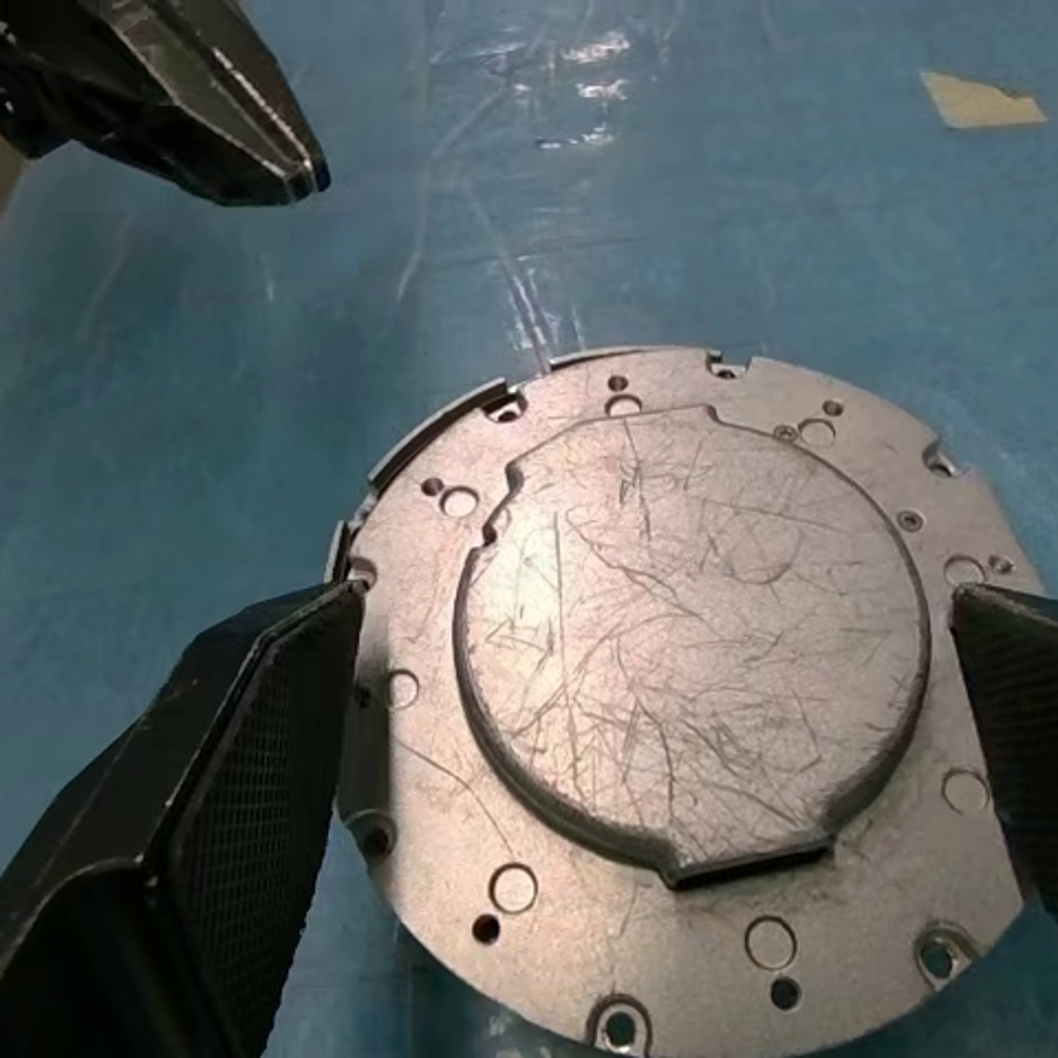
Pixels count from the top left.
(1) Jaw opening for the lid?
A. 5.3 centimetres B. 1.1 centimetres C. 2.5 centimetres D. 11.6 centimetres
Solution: A
